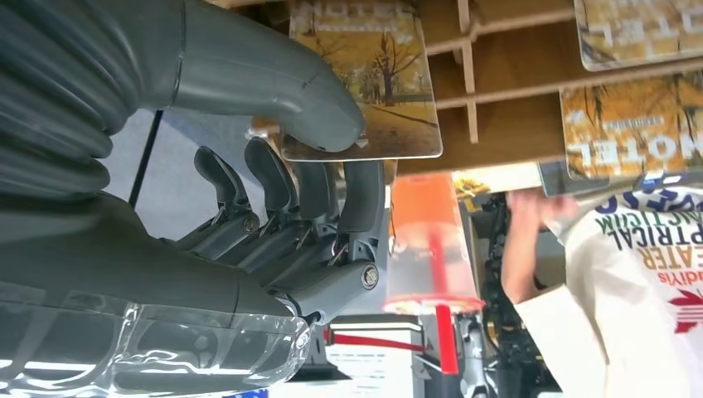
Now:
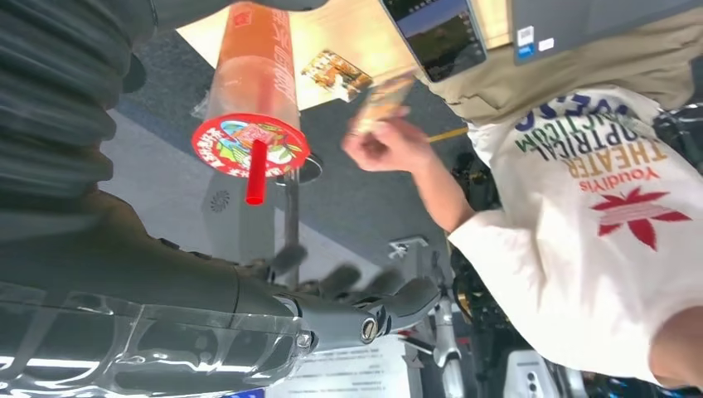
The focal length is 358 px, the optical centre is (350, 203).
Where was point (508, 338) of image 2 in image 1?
[537, 377]
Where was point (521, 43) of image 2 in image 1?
[646, 176]
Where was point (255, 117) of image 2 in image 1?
[454, 292]
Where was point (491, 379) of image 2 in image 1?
out of view
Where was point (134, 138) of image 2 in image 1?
[184, 150]
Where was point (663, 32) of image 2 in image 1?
out of view
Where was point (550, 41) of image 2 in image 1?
[675, 175]
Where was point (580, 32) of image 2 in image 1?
out of view
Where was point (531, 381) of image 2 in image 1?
out of view
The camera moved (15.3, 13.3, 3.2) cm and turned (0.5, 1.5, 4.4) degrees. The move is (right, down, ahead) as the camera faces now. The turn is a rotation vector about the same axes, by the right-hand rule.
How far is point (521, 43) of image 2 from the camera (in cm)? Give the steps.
Same point in image 1: (646, 176)
Lens distortion: small
Without the rotation = (646, 176) rotated by (-0.5, -1.5, -4.4) degrees = (628, 158)
Parallax in y = 158 - 43 = 115 px
Pixels from centre = 158 - 203 = -45 px
Depth = (focal length * move down - pixels from centre * move ahead) / parallax = (358 * 13.3 - (-45) * 3.2) / 115 = (4761.4 - (-144)) / 115 = 4905.4 / 115 = 42.7 cm
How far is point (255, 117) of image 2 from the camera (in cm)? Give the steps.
Same point in image 1: (454, 292)
Lens distortion: small
Without the rotation = (454, 292) rotated by (-0.5, -1.5, -4.4) degrees = (451, 287)
Parallax in x = 451 - 255 = 196 px
Pixels from centre = 451 - 350 = 101 px
Depth = (focal length * move right - pixels from centre * move ahead) / parallax = (358 * 15.3 - 101 * 3.2) / 196 = (5477.4 - 323.2) / 196 = 5154.2 / 196 = 26.3 cm
